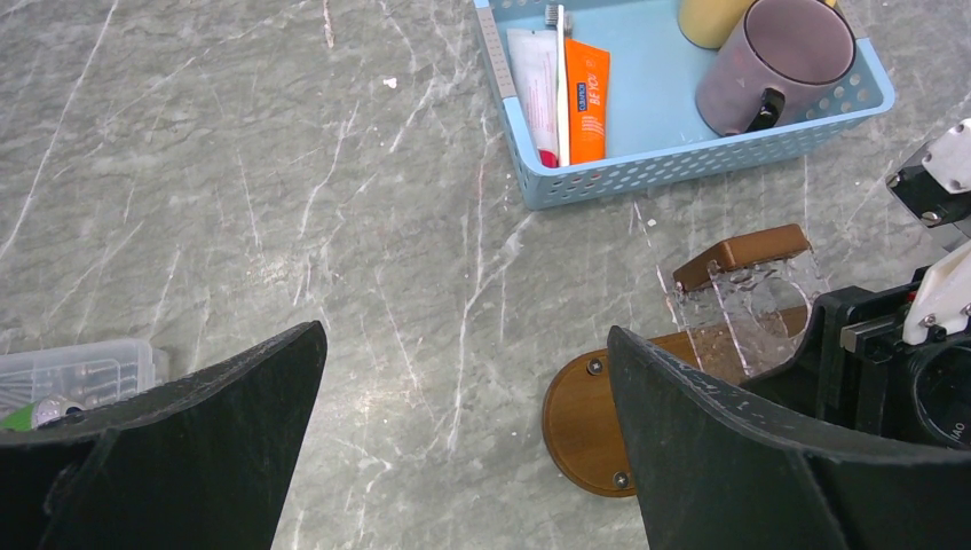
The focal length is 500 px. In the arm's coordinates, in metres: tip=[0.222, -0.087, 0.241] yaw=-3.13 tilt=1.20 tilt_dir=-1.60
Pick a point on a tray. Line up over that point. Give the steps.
Tray: pixel (641, 119)
Spot straight below the gripper: (448, 396)
Offset right in the image: about 0.166 m
Offset up in the image: about 0.244 m
Image right, in the arm's axes = (cos(yaw), sin(yaw)) = (cos(-3.13), sin(-3.13)) = (-1.000, -0.012)
Image up, in the arm's axes = (-sin(yaw), cos(yaw)) = (0.012, -1.000)
Move = offset right * image right + offset up * image up = 0.166 * (-1.000, -0.012) + 0.244 * (0.012, -1.000) = (-0.163, -0.246) m
Target = tip + move = (0.222, -0.087) + (-0.163, -0.246) = (0.059, -0.333) m
Distance to move = sqrt((-0.163)^2 + (-0.246)^2) = 0.295 m
Lined up already (within 0.02 m)? 0.295 >= 0.02, so no
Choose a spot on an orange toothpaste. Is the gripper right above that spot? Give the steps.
Orange toothpaste: pixel (587, 60)
Spot straight below the gripper: (448, 396)
Offset right in the image: about 0.116 m
Offset up in the image: about 0.295 m
Image right, in the arm's axes = (cos(yaw), sin(yaw)) = (cos(-3.13), sin(-3.13)) = (-1.000, -0.012)
Image up, in the arm's axes = (-sin(yaw), cos(yaw)) = (0.012, -1.000)
Move = offset right * image right + offset up * image up = 0.116 * (-1.000, -0.012) + 0.295 * (0.012, -1.000) = (-0.112, -0.296) m
Target = tip + move = (0.222, -0.087) + (-0.112, -0.296) = (0.110, -0.383) m
Distance to move = sqrt((-0.112)^2 + (-0.296)^2) = 0.316 m
Lined up (within 0.02 m)? 0.316 >= 0.02, so no
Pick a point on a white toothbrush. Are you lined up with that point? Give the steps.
White toothbrush: pixel (561, 23)
Spot straight below the gripper: (448, 396)
Offset right in the image: about 0.093 m
Offset up in the image: about 0.330 m
Image right, in the arm's axes = (cos(yaw), sin(yaw)) = (cos(-3.13), sin(-3.13)) = (-1.000, -0.012)
Image up, in the arm's axes = (-sin(yaw), cos(yaw)) = (0.012, -1.000)
Move = offset right * image right + offset up * image up = 0.093 * (-1.000, -0.012) + 0.330 * (0.012, -1.000) = (-0.089, -0.331) m
Target = tip + move = (0.222, -0.087) + (-0.089, -0.331) = (0.133, -0.418) m
Distance to move = sqrt((-0.089)^2 + (-0.331)^2) = 0.343 m
Lined up (within 0.02 m)? 0.343 >= 0.02, so no
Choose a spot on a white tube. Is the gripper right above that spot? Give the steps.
White tube: pixel (530, 42)
Spot straight below the gripper: (448, 396)
Offset right in the image: about 0.065 m
Offset up in the image: about 0.311 m
Image right, in the arm's axes = (cos(yaw), sin(yaw)) = (cos(-3.13), sin(-3.13)) = (-1.000, -0.012)
Image up, in the arm's axes = (-sin(yaw), cos(yaw)) = (0.012, -1.000)
Move = offset right * image right + offset up * image up = 0.065 * (-1.000, -0.012) + 0.311 * (0.012, -1.000) = (-0.061, -0.312) m
Target = tip + move = (0.222, -0.087) + (-0.061, -0.312) = (0.161, -0.399) m
Distance to move = sqrt((-0.061)^2 + (-0.312)^2) = 0.318 m
Lined up (within 0.02 m)? 0.318 >= 0.02, so no
